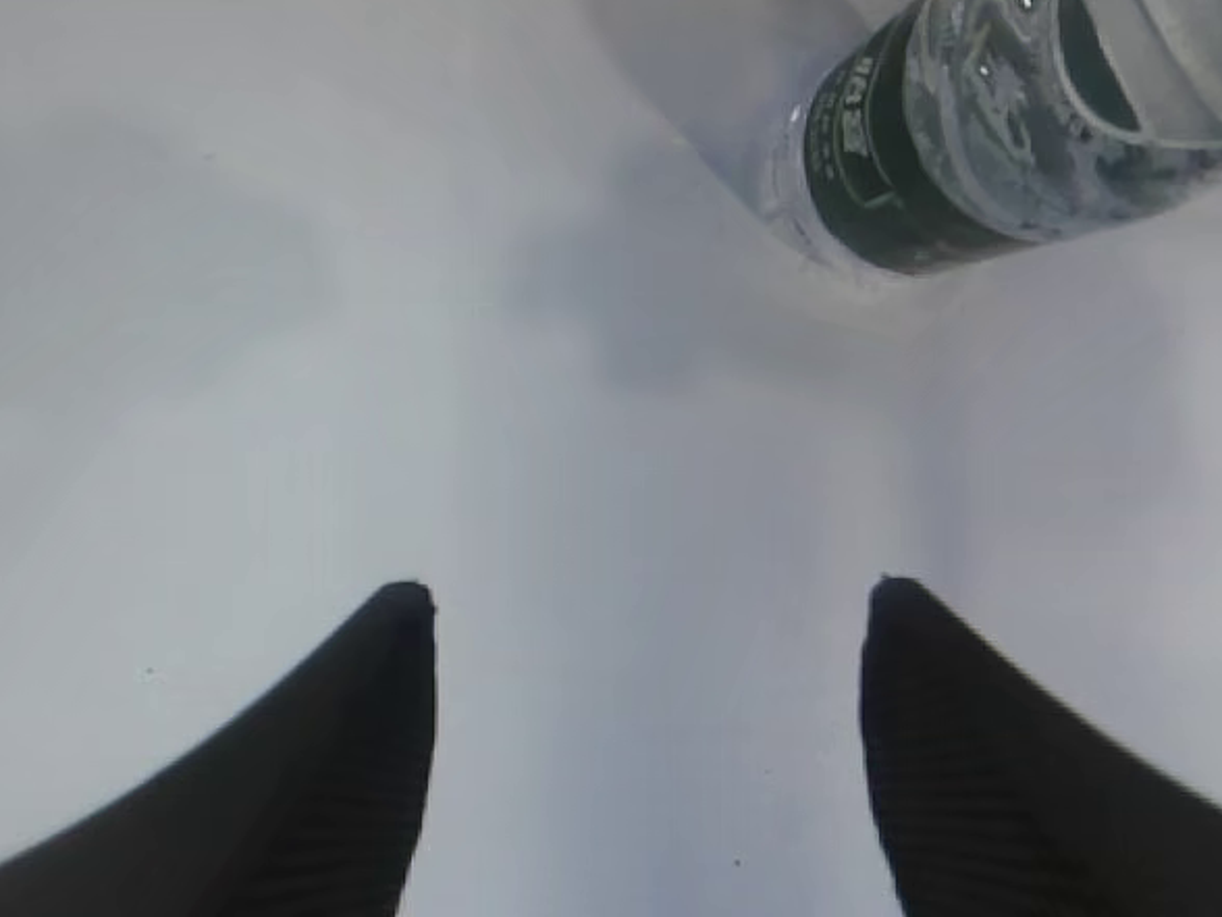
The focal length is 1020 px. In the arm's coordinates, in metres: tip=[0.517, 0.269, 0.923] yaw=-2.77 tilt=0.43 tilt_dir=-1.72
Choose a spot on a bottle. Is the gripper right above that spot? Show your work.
Bottle: at (1006, 107)
Where the gripper would land: (515, 506)
Offset right in the picture ≈ 0.072 m
Offset up in the picture ≈ 0.079 m
Picture right, in the arm's axes = (cos(yaw), sin(yaw)) = (cos(-2.77), sin(-2.77)) = (-0.932, -0.363)
Picture up, in the arm's axes = (-sin(yaw), cos(yaw)) = (0.363, -0.932)
Move = offset right * picture right + offset up * picture up = 0.072 * (-0.932, -0.363) + 0.079 * (0.363, -0.932) = (-0.038, -0.100) m
New position = tip + move = (0.517, 0.269) + (-0.038, -0.100) = (0.479, 0.169) m
Distance to move = sqrt((-0.038)^2 + (-0.100)^2) = 0.107 m
Lined up (within 0.02 m)? 0.107 >= 0.02, so no
